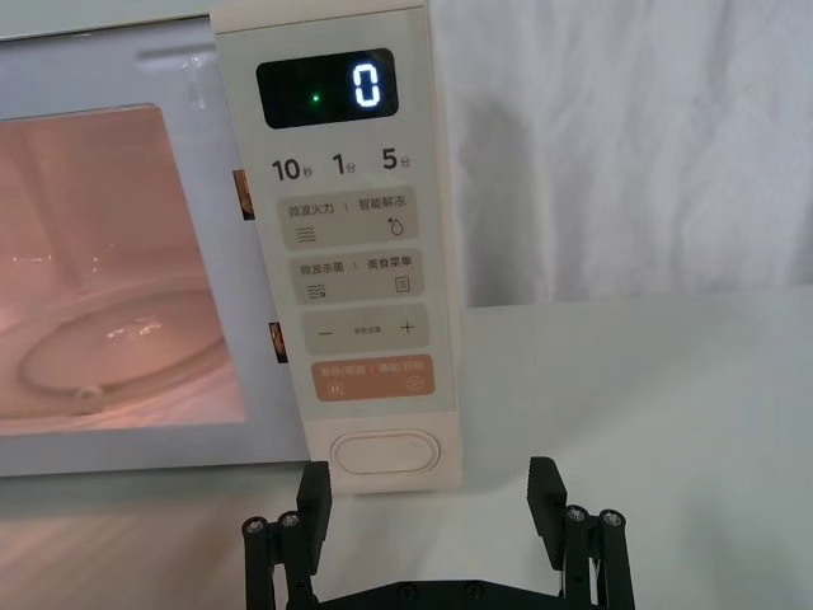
**Question:** Please, the length of the button located at (388, 451) in meters? Reply in plain English.
**Answer:** I'd say 0.06 m.

**Question:** Guess how far the button located at (388, 451) is from the lens. [meters] Reply in plain English.
**Answer:** Roughly 0.26 m.

